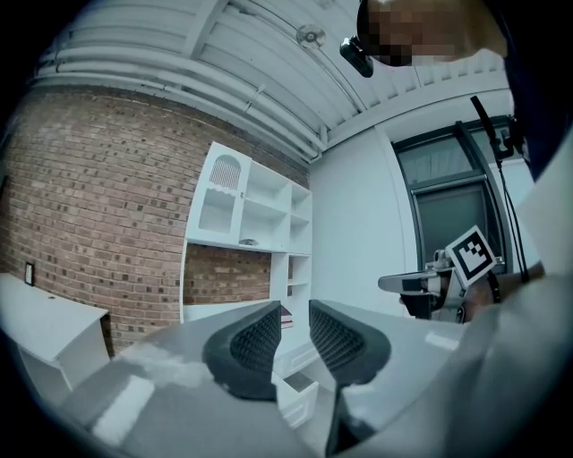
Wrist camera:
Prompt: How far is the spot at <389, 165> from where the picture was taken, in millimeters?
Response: 1042 mm.

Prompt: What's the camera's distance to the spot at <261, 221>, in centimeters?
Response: 119.9 cm.

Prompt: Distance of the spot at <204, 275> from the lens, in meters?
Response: 0.882 m.

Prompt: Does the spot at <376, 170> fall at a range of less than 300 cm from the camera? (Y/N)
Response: Y.

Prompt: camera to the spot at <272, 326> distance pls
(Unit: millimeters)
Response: 91 mm.

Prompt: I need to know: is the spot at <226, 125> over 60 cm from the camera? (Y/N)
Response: Y.

